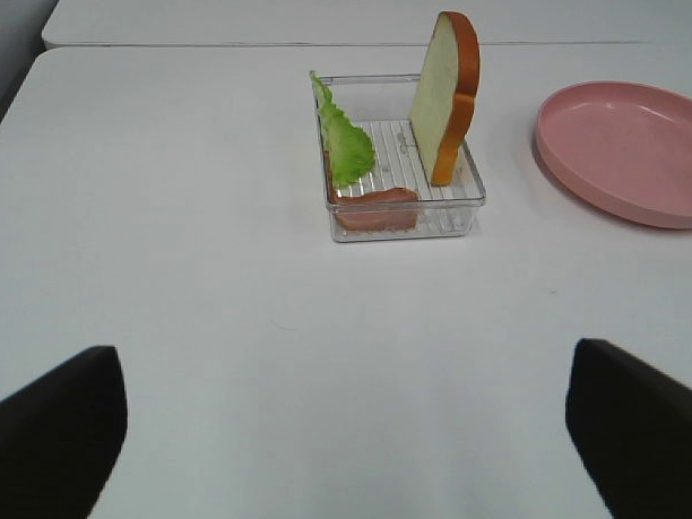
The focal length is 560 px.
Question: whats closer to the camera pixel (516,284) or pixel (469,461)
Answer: Pixel (469,461)

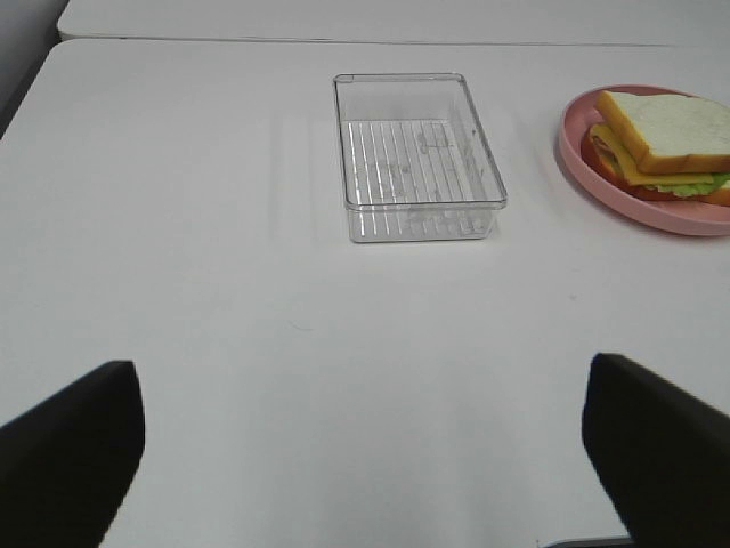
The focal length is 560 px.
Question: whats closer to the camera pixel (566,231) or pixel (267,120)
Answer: Pixel (566,231)

